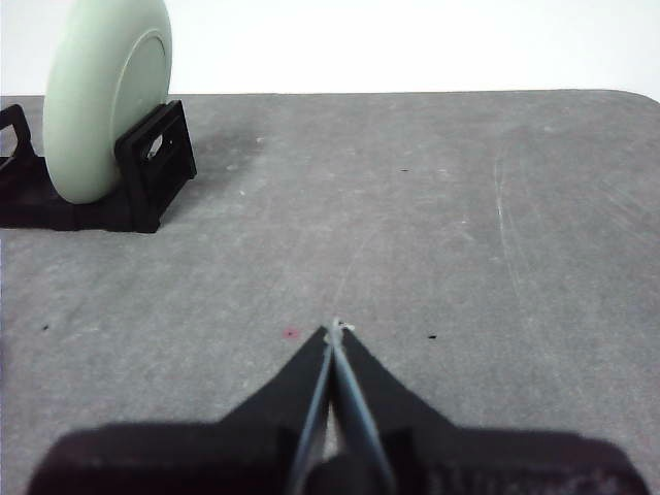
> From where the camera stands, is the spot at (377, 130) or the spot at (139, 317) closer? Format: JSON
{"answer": "spot at (139, 317)"}
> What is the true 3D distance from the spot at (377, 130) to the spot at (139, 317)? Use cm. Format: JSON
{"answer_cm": 38.2}
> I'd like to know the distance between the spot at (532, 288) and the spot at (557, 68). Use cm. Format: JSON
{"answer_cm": 49.1}
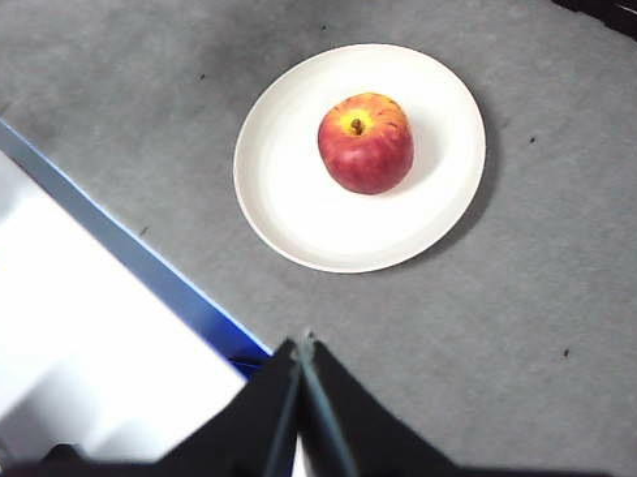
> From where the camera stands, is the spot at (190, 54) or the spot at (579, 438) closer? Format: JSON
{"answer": "spot at (579, 438)"}
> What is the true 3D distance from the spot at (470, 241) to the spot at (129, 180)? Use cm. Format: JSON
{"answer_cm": 30.4}
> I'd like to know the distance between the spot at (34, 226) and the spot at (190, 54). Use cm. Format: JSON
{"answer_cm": 21.7}
